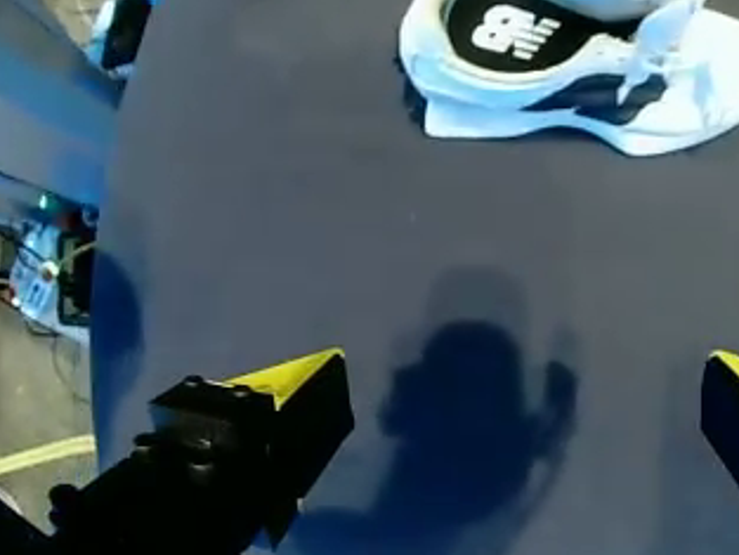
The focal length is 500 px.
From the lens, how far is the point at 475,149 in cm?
35.3

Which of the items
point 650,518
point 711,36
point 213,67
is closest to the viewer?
point 711,36

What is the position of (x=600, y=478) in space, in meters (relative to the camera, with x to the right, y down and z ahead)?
(0.159, 0.159, 0.325)

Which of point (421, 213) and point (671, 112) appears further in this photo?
point (421, 213)

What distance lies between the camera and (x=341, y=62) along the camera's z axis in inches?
15.03

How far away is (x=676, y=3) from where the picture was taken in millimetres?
177

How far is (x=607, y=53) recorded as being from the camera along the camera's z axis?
0.766ft

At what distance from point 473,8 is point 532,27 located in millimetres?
43

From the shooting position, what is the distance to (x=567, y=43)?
0.927ft

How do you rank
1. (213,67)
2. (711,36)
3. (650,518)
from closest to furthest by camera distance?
1. (711,36)
2. (650,518)
3. (213,67)

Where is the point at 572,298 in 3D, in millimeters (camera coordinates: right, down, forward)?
(143, 18, 334)

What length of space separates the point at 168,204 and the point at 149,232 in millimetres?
32

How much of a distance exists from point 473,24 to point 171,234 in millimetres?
300

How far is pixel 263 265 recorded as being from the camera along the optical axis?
38.9 cm

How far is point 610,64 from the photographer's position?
24.3cm

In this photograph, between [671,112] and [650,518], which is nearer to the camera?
[671,112]

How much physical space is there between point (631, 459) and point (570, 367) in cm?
9.0

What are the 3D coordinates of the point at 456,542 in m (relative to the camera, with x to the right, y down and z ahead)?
(0.051, 0.209, 0.349)

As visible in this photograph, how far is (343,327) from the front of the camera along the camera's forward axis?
0.372 meters

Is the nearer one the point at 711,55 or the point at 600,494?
the point at 711,55

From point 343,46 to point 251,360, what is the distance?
0.861ft

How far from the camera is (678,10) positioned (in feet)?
0.589

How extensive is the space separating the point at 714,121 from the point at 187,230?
0.425 meters
